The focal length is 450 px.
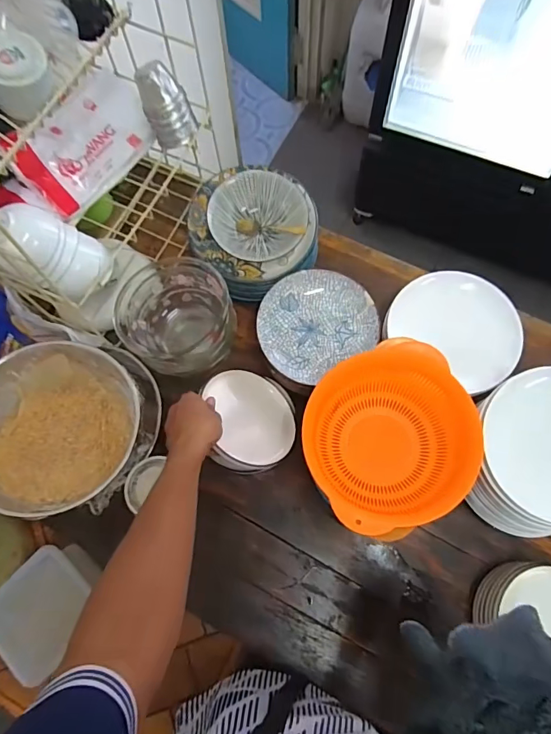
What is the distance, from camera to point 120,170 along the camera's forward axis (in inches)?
29.20

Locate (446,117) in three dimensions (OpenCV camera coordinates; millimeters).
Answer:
(506, -728, 1371)

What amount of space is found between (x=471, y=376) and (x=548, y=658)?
1.476 ft

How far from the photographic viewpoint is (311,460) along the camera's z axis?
587mm

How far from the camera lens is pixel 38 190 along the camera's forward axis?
68.4 cm

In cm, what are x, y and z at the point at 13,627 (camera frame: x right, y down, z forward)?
(-37.3, 37.5, 62.4)

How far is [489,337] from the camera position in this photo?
69.8 centimetres

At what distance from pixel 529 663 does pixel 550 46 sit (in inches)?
57.35

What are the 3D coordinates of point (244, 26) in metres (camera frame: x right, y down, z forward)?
(-0.123, -1.349, 1.895)

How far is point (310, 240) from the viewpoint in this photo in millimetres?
804

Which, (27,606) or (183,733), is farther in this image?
(27,606)

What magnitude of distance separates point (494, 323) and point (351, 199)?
115.0cm

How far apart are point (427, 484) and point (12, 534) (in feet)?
2.249

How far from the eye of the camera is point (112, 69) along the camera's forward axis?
2.523 ft

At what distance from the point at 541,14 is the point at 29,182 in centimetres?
133.5

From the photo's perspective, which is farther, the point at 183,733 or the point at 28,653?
the point at 28,653

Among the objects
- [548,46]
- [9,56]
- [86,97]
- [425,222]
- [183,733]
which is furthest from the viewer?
[425,222]

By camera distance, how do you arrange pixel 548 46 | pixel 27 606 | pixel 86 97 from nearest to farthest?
1. pixel 27 606
2. pixel 86 97
3. pixel 548 46

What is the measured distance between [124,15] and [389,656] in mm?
985

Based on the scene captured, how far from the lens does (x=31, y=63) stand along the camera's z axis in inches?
22.47

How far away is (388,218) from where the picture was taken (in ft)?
5.429

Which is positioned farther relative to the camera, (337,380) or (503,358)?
(503,358)

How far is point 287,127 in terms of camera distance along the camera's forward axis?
197.4 centimetres
